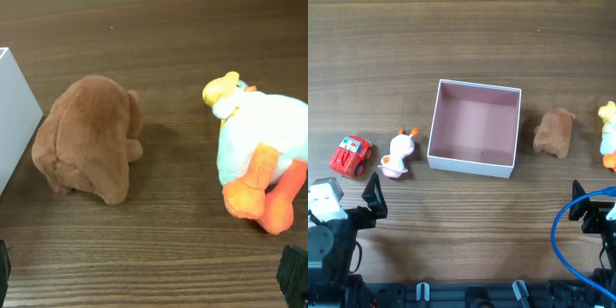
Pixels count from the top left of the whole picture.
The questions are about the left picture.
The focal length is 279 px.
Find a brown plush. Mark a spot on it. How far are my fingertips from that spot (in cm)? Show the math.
Where the fingertips would meet: at (148, 255), depth ~ 9.5 cm
Brown plush: at (92, 141), depth ~ 21.4 cm
Forward = object depth - fingertip depth = 21.4 - 9.5 = 11.9 cm
Right of the fingertips ~ -4.4 cm
Down from the fingertips ~ -4.4 cm
Distance = sqrt(forward**2 + right**2 + down**2) = sqrt(11.9**2 + (-4.4)**2 + (-4.4)**2) = 13.4 cm
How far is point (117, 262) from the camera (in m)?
0.218
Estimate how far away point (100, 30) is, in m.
0.482
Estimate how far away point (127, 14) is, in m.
0.514
